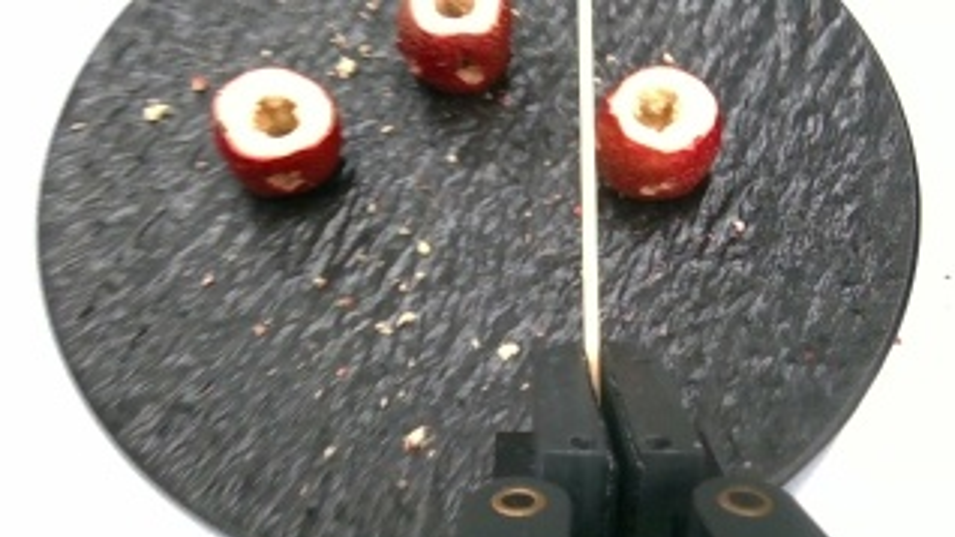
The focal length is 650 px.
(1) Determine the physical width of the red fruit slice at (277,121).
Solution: 2.8 cm
